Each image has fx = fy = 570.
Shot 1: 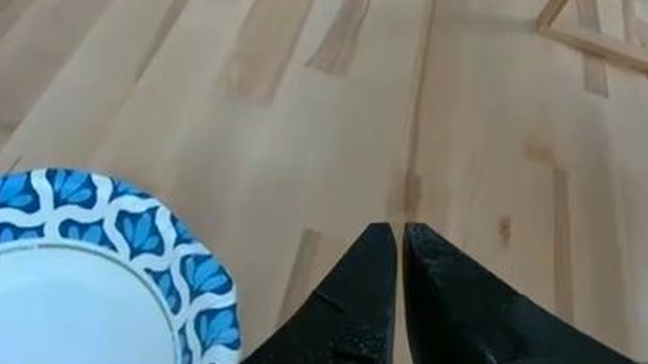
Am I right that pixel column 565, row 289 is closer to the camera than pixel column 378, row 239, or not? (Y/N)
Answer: N
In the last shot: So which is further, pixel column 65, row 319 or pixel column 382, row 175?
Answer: Pixel column 382, row 175
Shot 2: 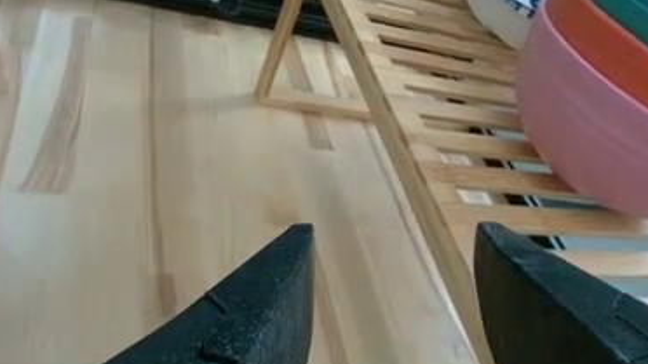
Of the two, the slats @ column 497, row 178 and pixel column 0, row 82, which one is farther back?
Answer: Pixel column 0, row 82
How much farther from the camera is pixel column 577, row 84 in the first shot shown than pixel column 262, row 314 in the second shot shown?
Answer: 15.9 in
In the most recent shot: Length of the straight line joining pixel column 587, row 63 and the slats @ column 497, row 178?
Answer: 2.9 in
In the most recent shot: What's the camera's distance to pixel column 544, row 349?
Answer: 3.1 in
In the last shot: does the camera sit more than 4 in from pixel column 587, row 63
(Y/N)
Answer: Y
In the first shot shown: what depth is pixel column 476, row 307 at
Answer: 2.9 in
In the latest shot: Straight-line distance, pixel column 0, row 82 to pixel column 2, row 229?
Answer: 6.0 in
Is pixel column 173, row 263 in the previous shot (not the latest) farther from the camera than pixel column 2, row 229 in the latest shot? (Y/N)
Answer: N
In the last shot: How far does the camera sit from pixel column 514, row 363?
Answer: 3.5 in
